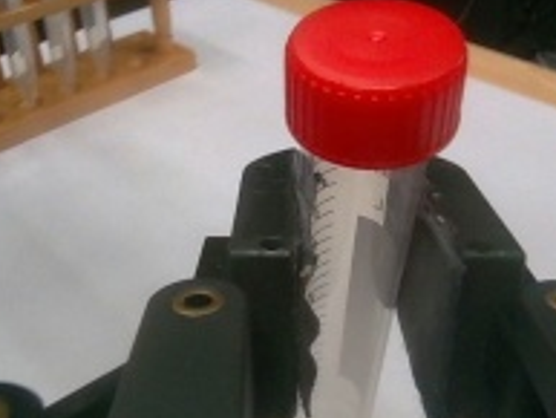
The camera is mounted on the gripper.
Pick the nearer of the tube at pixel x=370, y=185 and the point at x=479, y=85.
the tube at pixel x=370, y=185
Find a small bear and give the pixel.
not in the image
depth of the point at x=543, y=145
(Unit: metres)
0.402 metres
